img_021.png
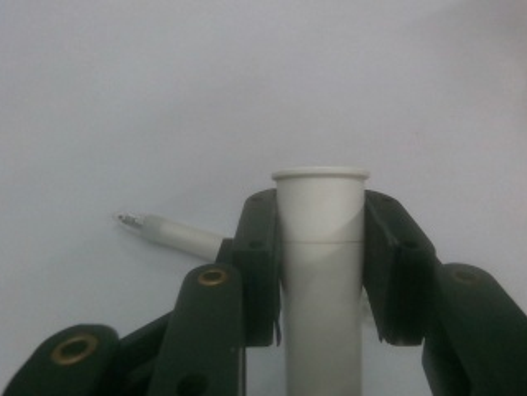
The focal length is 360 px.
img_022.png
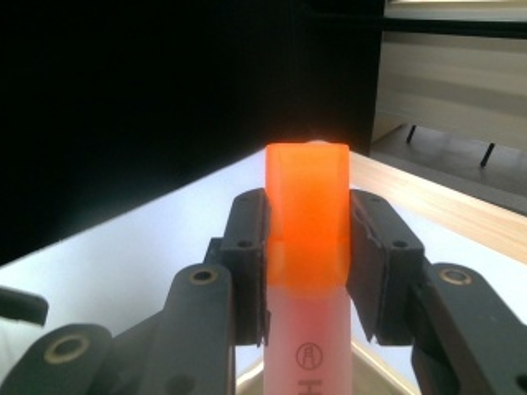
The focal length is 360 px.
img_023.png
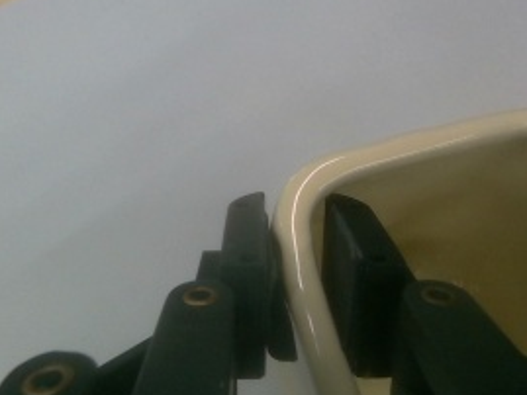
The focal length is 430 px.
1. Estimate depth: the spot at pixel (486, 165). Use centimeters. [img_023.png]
9.4
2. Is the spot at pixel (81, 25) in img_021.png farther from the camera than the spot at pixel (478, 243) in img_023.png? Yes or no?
Yes
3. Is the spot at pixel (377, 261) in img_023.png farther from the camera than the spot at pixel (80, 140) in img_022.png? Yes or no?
No
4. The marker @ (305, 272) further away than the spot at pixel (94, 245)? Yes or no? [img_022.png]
No
